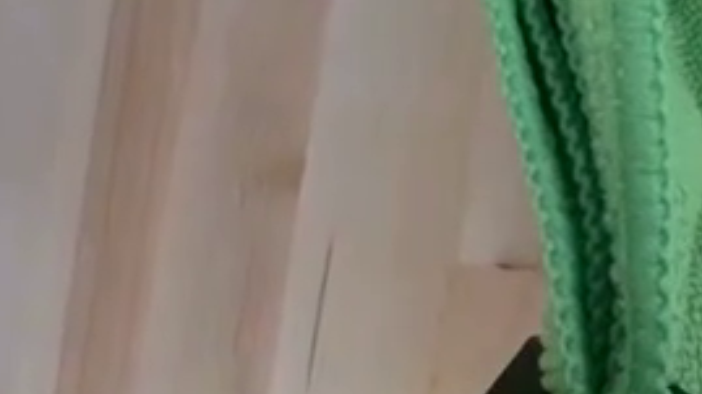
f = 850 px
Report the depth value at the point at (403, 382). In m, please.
0.199 metres from the camera.
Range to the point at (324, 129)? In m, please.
Looks like 0.223 metres.
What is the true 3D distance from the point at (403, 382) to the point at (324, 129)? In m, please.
Around 0.068 metres.
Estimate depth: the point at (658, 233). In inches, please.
It's about 3.1 inches away.
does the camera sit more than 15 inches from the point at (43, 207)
No.
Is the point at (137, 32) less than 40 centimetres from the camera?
Yes.
